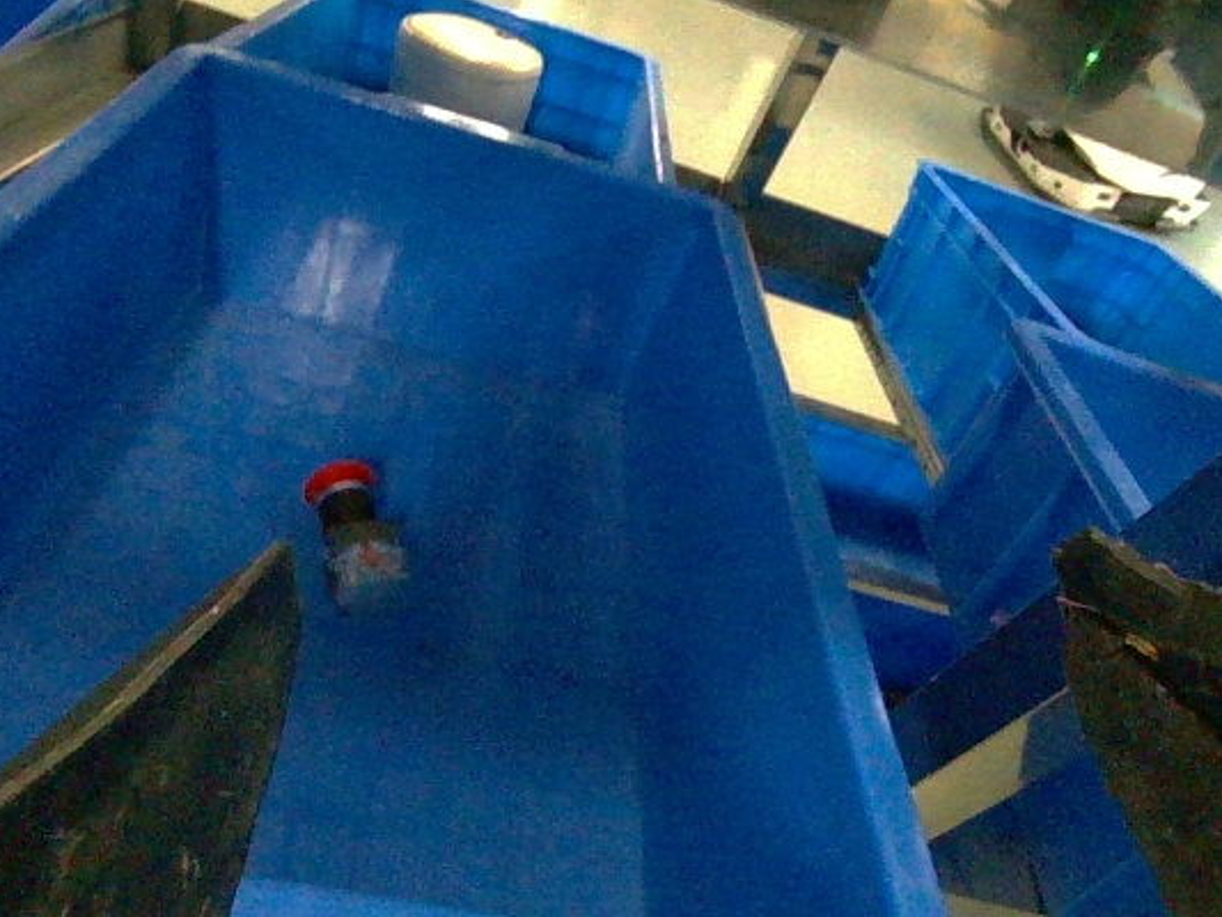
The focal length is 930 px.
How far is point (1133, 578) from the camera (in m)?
0.09
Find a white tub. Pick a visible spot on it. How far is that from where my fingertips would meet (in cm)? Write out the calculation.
Where the fingertips would meet: pixel (666, 595), depth: about 10.0 cm
White tub: pixel (473, 67), depth: about 86.5 cm
Ahead = object depth - fingertip depth = 86.5 - 10.0 = 76.5 cm
Right of the fingertips: about -11.4 cm
Down from the fingertips: about -32.2 cm
Total distance = sqrt(ahead^2 + right^2 + down^2) = sqrt(76.5^2 + (-11.4)^2 + (-32.2)^2) = 83.8 cm
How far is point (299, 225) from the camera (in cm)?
60.9
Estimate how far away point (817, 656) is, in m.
0.32
